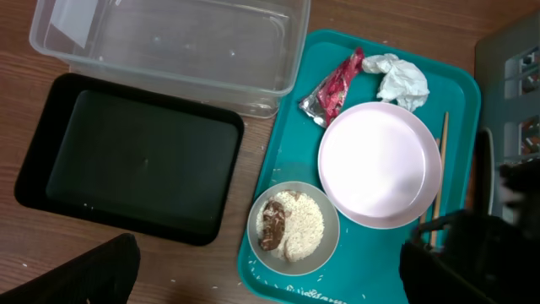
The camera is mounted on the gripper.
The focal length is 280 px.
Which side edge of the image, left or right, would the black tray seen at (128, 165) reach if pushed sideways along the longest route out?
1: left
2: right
2
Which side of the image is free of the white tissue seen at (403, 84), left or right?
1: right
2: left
2
